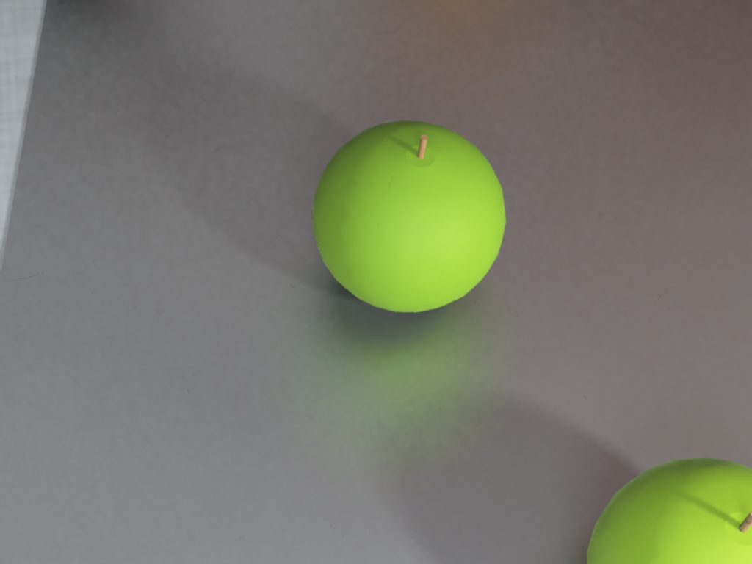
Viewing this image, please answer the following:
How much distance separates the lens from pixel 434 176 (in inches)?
17.65

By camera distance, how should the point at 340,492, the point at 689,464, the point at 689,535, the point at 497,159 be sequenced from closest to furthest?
the point at 689,535, the point at 689,464, the point at 340,492, the point at 497,159

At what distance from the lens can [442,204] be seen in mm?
445

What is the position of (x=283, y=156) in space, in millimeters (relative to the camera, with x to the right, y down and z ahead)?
(-41, -55, 538)

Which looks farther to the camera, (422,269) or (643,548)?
(422,269)

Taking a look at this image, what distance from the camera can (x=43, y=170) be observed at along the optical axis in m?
0.519

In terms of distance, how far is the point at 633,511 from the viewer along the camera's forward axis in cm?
38.7

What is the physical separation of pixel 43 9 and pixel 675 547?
1.261 ft

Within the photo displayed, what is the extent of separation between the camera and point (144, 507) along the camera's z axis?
1.420 feet

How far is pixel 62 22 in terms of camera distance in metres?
0.574

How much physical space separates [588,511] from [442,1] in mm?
279

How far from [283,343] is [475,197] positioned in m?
0.095

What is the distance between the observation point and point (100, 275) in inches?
19.29

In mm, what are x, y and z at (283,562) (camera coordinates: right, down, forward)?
(-32, 97, 426)

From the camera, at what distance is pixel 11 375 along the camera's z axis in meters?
0.459

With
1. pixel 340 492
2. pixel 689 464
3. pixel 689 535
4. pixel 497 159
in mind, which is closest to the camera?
pixel 689 535

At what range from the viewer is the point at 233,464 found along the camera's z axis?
0.446 meters

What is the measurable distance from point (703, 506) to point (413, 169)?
0.516 feet

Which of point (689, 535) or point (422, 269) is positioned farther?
point (422, 269)

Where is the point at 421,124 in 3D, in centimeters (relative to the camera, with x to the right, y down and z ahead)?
(1.8, -6.0, 46.9)

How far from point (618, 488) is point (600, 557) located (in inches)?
2.73

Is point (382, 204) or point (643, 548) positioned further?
point (382, 204)

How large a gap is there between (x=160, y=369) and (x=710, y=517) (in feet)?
0.687
